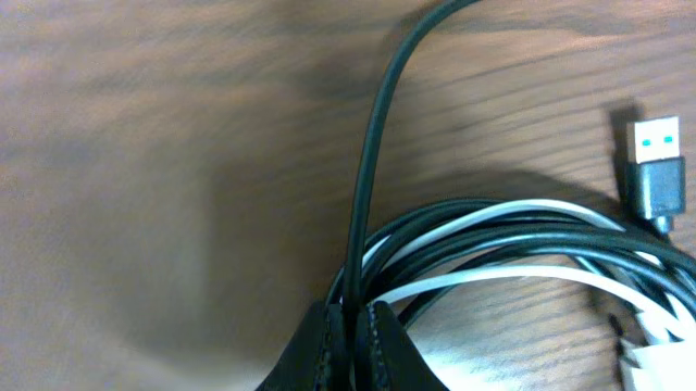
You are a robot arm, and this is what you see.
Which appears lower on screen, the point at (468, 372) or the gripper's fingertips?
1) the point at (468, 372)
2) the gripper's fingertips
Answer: 1
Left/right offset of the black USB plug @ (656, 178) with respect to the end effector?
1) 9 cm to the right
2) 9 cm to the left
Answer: 1
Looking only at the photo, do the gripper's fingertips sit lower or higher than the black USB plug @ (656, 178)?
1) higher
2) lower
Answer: 2
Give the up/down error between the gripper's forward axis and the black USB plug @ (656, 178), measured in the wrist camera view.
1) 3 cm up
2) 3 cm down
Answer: 1
